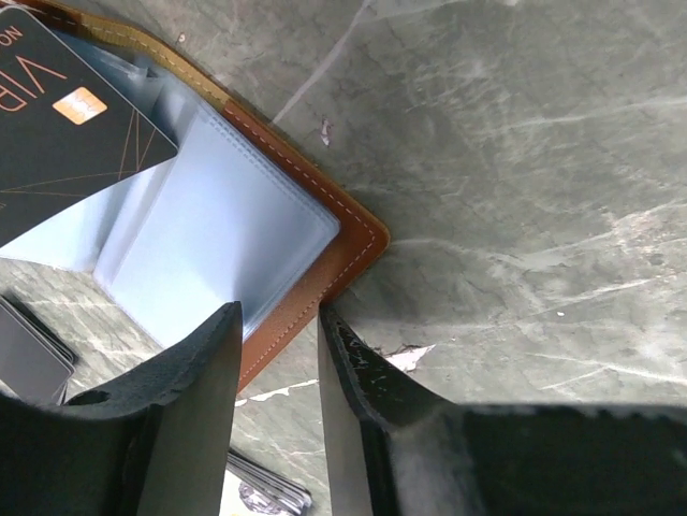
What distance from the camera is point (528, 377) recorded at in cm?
13.6

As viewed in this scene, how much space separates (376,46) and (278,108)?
30 millimetres

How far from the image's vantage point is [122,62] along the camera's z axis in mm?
118

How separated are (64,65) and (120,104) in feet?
0.051

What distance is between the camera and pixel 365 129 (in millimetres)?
115

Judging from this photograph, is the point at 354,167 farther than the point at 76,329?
No

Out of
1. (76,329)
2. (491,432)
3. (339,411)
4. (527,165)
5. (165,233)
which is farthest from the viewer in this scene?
(76,329)

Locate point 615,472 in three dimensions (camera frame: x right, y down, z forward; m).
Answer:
(0.018, 0.014, 0.032)

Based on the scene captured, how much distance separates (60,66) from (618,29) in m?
0.117

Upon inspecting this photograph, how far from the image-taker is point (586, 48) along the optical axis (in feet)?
0.300

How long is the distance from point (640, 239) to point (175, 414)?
0.332 ft

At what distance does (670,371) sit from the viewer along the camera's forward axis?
12.0 cm

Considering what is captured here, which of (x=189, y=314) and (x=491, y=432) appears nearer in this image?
(x=491, y=432)

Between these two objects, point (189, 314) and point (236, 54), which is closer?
point (236, 54)

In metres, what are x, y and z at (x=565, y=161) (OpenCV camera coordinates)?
(0.047, -0.020, 0.103)

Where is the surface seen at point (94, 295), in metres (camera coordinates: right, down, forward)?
(-0.111, 0.017, 0.198)

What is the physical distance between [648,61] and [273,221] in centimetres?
9.4

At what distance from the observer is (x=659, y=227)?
10.4 cm

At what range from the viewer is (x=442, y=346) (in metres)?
0.142

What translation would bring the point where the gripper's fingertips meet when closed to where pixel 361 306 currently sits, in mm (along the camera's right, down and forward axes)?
(26, -3, -3)

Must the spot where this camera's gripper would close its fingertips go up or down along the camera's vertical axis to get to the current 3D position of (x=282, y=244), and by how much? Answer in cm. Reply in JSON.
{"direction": "up", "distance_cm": 2.2}

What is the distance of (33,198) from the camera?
13.5 centimetres

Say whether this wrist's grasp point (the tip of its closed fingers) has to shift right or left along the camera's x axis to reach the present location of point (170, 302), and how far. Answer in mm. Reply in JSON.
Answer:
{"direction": "left", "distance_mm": 46}

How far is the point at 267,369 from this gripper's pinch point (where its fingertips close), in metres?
0.041

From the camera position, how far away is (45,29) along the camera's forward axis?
9.5 centimetres

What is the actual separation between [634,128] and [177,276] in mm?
139

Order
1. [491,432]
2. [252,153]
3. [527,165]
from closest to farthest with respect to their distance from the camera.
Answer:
1. [491,432]
2. [527,165]
3. [252,153]
